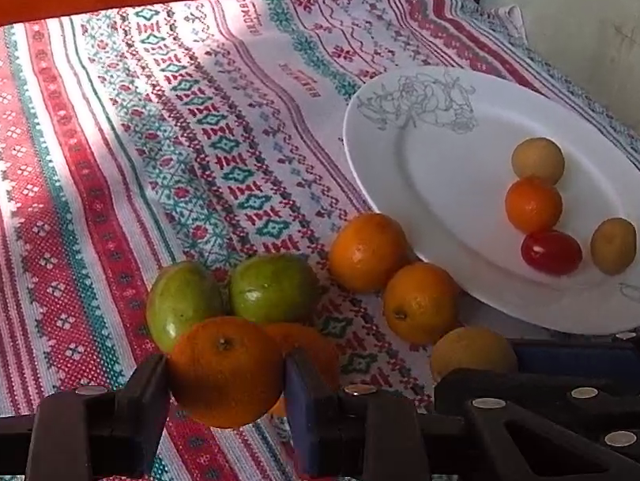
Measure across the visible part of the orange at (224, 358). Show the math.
Actual size ≈ 2.9 cm
Opposite edges: (222, 316), (228, 428)
Size in pixels = √((228 − 222)² + (428 − 316)²) = 112 px
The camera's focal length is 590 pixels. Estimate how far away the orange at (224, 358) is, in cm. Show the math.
Distance from the camera = focal length × actual size / size in pixels = 590 × 2.9 / 112 = 15.3 cm
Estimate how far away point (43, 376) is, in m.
0.20
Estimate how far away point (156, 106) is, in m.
0.31
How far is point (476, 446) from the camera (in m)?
0.08
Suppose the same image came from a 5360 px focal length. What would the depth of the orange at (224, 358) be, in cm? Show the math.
Distance from the camera = focal length × actual size / size in pixels = 5360 × 2.9 / 112 = 138.8 cm
